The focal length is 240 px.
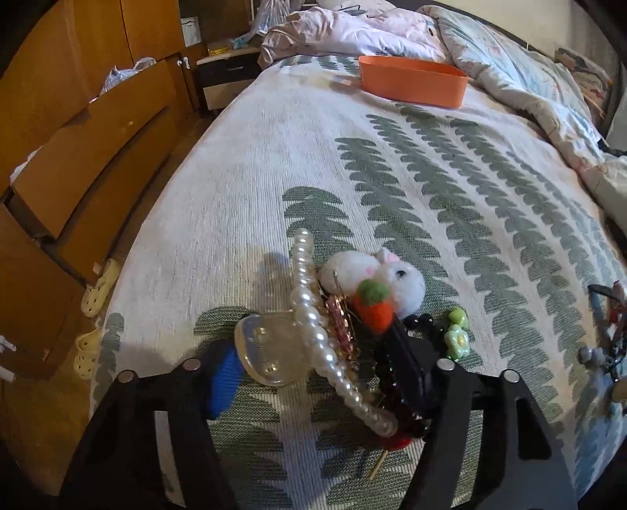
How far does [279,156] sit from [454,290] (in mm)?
188

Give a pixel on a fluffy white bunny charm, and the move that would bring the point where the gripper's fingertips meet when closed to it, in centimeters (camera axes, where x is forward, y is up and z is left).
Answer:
[376,275], offset (-1.9, 2.6, -2.9)

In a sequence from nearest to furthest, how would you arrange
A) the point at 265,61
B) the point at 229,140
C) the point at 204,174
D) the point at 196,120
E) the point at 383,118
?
the point at 204,174 → the point at 229,140 → the point at 383,118 → the point at 265,61 → the point at 196,120

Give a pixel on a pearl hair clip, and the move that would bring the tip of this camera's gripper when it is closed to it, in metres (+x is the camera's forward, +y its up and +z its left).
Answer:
(314, 337), offset (-0.036, 0.002, 0.000)

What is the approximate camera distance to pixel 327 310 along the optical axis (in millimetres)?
106

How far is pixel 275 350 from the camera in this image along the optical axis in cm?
10.7

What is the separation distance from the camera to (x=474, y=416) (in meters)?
0.093

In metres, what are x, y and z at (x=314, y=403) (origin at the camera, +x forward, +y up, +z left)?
(0.104, -0.073, 0.000)

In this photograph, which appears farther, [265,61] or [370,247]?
[265,61]

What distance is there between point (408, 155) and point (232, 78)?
4.512 ft

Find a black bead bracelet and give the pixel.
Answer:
(396, 388)

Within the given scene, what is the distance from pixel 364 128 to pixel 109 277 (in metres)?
0.882

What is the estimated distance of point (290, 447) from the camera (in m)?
0.089

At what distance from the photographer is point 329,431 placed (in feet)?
0.314

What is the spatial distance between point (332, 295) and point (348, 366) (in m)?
0.033

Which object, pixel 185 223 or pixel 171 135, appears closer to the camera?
pixel 185 223

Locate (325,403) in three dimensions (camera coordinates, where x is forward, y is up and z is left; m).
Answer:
(0.104, -0.073, -0.005)

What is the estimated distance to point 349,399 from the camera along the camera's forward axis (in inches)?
3.37

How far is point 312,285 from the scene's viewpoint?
11.2cm

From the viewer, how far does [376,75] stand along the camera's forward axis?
30.4 centimetres
